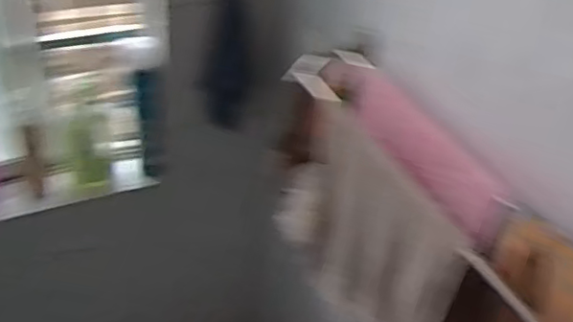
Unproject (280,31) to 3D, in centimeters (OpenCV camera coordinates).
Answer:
(-1.3, -28.7, 136.4)

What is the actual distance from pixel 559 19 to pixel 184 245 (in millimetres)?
1081

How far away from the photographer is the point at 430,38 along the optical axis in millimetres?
1321

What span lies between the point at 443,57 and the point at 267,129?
433mm

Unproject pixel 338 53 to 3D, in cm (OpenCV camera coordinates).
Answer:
(8.6, -17.7, 101.3)

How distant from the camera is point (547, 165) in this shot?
130.0 cm

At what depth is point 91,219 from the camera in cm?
155.4

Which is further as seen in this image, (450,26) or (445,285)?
(450,26)

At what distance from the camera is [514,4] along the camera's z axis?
1.26m

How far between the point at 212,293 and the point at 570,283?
1.27 m

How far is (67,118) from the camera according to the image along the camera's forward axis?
1453 mm

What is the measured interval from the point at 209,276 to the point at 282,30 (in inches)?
30.83

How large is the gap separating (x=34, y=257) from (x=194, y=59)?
641mm

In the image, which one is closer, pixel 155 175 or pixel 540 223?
pixel 540 223

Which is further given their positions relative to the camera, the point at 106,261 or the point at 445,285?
the point at 106,261

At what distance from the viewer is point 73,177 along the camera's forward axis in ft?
5.01

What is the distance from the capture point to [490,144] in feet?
4.41

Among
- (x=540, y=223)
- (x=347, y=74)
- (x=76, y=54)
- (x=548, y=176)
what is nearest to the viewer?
(x=540, y=223)

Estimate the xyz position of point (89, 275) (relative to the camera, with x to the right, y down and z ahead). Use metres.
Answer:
(-0.509, 0.294, 1.660)

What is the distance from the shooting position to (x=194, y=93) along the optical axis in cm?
142.1

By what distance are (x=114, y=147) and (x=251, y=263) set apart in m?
0.52

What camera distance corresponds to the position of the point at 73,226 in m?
1.55

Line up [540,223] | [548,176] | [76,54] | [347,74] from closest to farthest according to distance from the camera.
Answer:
[540,223]
[347,74]
[548,176]
[76,54]
